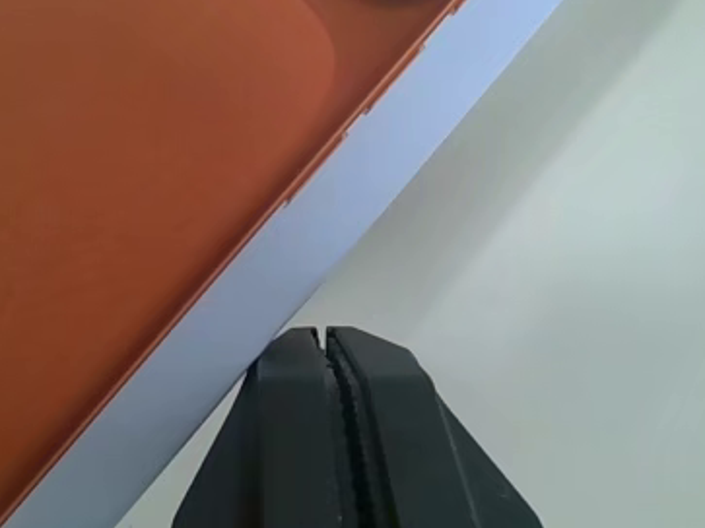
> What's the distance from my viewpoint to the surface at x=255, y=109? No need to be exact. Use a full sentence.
The surface at x=255, y=109 lies at roughly 9 centimetres from the camera.
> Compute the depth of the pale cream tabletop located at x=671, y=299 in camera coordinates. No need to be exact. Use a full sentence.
From the viewpoint of this photo, the pale cream tabletop located at x=671, y=299 is 15 centimetres away.
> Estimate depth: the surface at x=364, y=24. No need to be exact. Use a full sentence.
The range from the camera to the surface at x=364, y=24 is 10 centimetres.
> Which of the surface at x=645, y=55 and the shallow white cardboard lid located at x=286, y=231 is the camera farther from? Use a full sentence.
Comparing the surface at x=645, y=55 with the shallow white cardboard lid located at x=286, y=231, the object at greater depth is the surface at x=645, y=55.
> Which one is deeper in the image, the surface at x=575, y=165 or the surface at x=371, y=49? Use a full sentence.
Depth comparison of the surface at x=371, y=49 and the surface at x=575, y=165: the farther is the surface at x=575, y=165.
